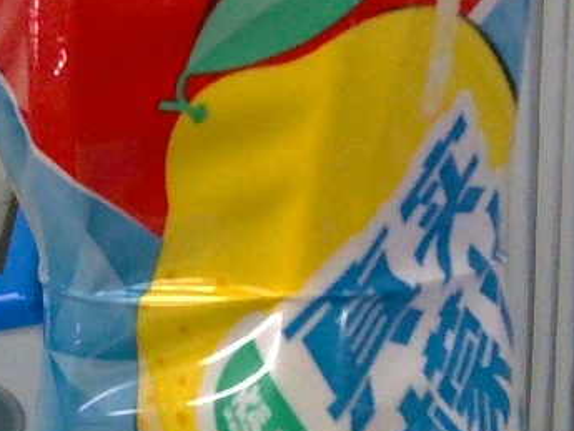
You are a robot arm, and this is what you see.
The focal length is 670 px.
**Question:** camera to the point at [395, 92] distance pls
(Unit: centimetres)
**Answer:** approx. 6.4 centimetres

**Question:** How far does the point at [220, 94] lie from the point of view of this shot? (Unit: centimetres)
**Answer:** approx. 6.1 centimetres

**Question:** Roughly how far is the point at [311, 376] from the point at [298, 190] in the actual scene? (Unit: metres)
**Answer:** approx. 0.017 metres

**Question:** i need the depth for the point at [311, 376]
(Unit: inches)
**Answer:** approx. 2.4 inches

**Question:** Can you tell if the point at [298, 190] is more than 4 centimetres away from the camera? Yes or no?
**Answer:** yes

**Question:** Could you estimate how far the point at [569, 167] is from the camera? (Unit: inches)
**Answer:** approx. 20.0 inches

